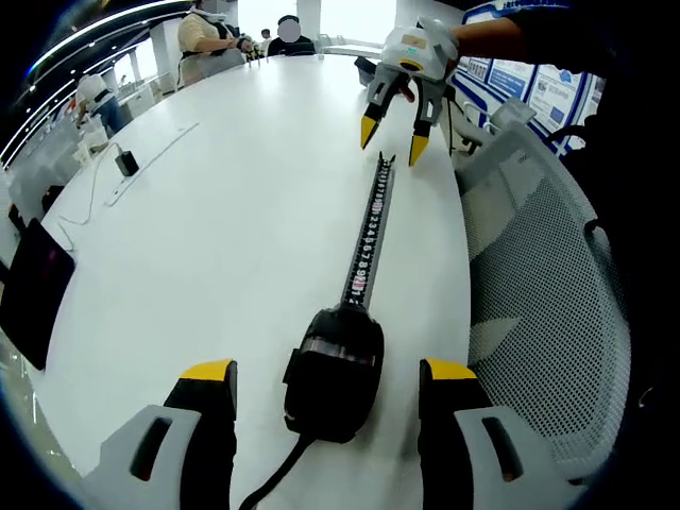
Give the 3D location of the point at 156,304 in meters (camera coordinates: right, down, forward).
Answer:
(-0.194, 0.050, 0.183)

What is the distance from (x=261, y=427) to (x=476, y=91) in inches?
137.05

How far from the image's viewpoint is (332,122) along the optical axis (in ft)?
1.33

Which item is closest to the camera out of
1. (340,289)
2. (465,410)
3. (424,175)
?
(465,410)

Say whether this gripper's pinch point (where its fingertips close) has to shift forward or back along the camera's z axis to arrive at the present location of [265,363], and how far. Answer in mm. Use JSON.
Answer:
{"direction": "forward", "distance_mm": 58}

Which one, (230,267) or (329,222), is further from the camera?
(329,222)

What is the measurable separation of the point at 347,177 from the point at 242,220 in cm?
15.4

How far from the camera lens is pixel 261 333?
0.614 feet

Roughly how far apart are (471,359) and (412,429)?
108 mm

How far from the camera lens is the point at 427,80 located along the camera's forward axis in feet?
0.65

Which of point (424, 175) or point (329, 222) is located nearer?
point (329, 222)

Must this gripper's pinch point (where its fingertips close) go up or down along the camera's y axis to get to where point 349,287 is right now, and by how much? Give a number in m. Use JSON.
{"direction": "up", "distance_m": 0.032}

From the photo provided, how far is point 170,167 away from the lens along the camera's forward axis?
1.029 feet

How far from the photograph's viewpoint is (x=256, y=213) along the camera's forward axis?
0.26 metres

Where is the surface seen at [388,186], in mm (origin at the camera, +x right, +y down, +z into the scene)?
(69, -96, 283)

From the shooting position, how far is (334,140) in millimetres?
360

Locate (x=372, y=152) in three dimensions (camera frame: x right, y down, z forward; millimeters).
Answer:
(61, -178, 345)

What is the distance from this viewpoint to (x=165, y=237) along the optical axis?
230mm

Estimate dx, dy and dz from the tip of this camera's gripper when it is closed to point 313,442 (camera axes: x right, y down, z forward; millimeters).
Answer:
(-21, 90, 21)

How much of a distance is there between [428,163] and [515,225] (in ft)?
0.62

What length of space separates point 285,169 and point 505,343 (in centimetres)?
36.0

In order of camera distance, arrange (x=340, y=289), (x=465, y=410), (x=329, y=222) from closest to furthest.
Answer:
1. (x=465, y=410)
2. (x=340, y=289)
3. (x=329, y=222)

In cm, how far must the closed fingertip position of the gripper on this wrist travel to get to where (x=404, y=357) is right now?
9.6

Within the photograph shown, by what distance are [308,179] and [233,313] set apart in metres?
0.20

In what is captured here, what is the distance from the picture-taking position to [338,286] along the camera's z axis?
0.713 feet

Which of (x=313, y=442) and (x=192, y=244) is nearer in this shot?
(x=313, y=442)

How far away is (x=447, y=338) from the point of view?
194mm
